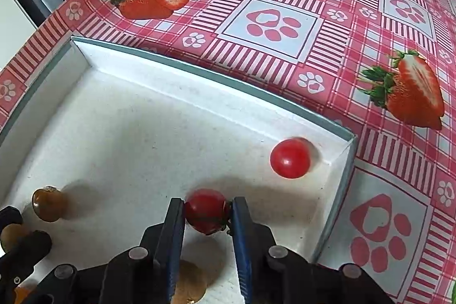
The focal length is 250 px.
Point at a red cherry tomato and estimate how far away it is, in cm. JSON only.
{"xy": [206, 206], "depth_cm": 11.3}
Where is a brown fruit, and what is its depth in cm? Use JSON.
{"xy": [190, 284], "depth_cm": 10.3}
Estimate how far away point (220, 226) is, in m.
0.115
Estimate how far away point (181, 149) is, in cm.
14.6
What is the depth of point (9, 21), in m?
0.730
